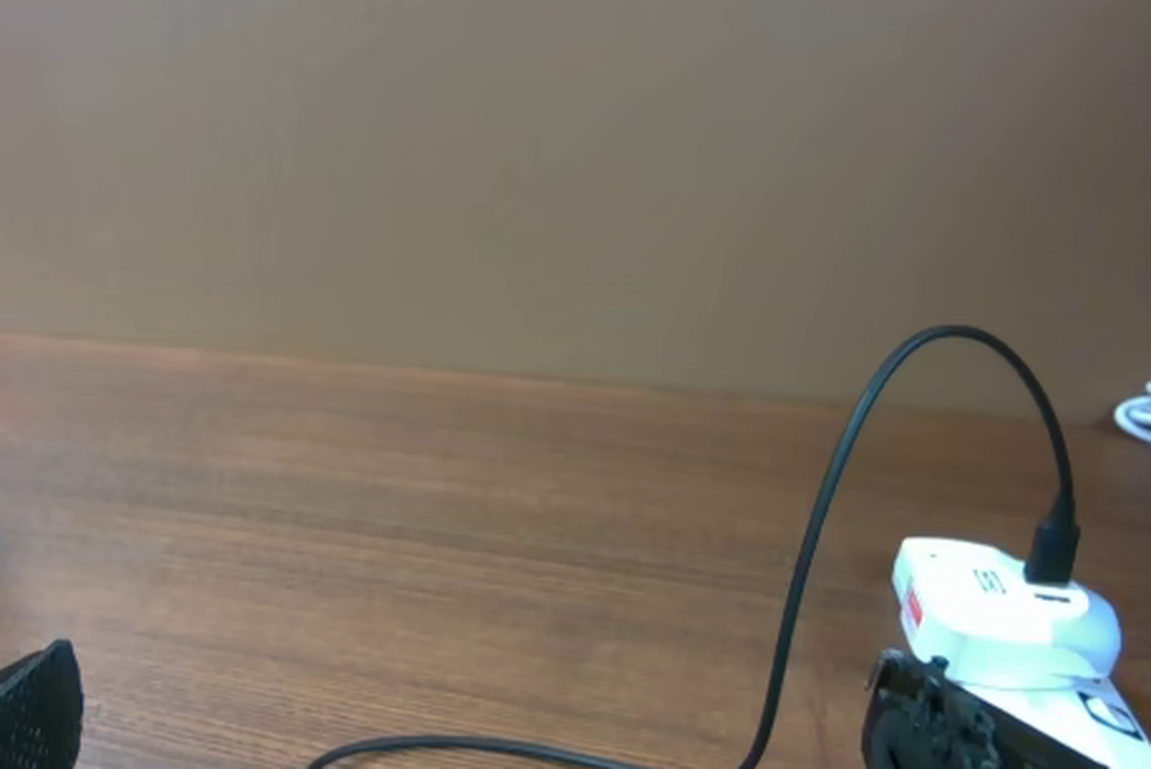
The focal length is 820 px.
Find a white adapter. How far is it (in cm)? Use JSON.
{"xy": [1023, 636], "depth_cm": 29.9}
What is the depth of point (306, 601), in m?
0.40
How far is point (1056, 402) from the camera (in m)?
0.57
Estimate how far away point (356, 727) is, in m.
0.33
